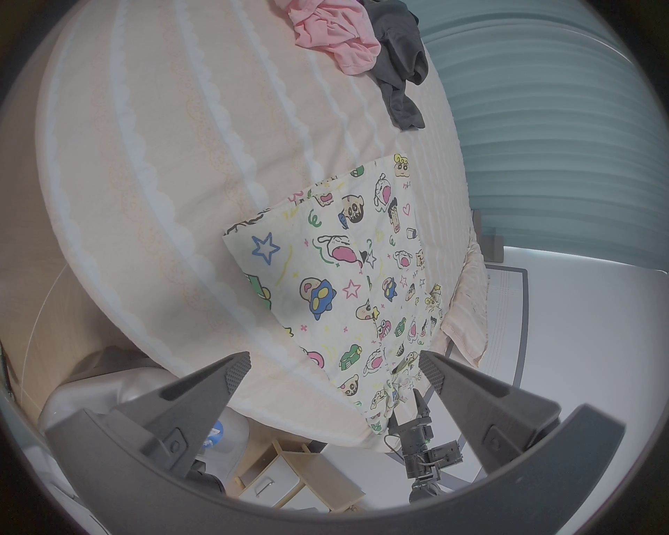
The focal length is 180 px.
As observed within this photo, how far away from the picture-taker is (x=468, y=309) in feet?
2.332

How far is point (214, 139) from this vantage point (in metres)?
0.115

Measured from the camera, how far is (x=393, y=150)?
293 millimetres

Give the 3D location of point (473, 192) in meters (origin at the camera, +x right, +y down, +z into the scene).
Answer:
(1.151, -0.625, 1.193)

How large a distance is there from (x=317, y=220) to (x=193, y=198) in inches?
4.69

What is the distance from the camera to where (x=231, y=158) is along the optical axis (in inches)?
5.08

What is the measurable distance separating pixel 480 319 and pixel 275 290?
107.9 cm

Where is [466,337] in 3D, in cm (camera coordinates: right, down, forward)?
(63.2, 33.3, 70.9)

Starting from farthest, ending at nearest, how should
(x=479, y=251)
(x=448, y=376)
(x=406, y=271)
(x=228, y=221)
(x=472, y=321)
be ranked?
1. (x=479, y=251)
2. (x=472, y=321)
3. (x=406, y=271)
4. (x=228, y=221)
5. (x=448, y=376)

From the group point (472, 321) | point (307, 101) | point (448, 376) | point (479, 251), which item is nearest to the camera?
point (448, 376)

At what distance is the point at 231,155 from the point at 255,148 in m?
0.025

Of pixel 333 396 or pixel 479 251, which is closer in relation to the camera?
pixel 333 396

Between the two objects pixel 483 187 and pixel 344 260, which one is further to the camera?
pixel 483 187

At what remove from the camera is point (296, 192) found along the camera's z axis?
179 millimetres

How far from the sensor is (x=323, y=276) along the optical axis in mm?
201

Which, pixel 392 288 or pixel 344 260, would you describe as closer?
pixel 344 260

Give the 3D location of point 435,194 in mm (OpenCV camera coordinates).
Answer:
(299, -214, 466)

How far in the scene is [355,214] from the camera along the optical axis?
23.3cm

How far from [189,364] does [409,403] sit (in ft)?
2.599

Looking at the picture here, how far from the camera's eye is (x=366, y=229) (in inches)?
9.70

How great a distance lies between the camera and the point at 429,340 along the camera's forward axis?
49.0 cm

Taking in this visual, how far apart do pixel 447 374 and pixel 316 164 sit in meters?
0.219

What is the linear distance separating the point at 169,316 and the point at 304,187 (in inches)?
6.98
